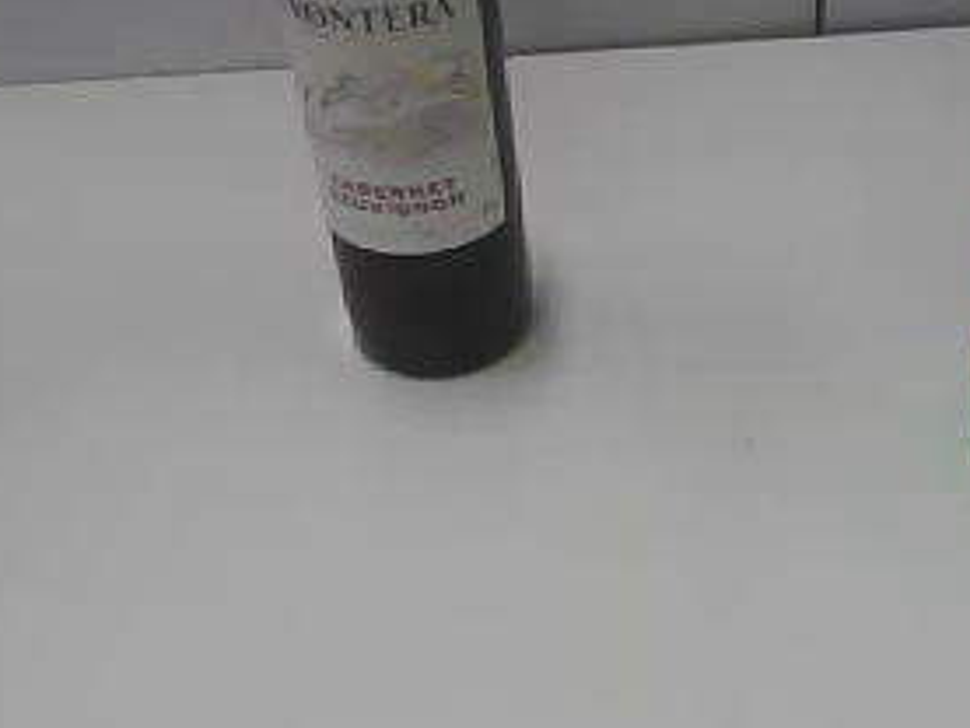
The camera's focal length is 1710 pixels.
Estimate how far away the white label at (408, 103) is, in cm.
50.5
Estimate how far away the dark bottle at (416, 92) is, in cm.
48.9
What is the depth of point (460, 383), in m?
0.555
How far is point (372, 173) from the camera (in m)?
0.503
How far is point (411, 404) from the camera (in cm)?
54.8
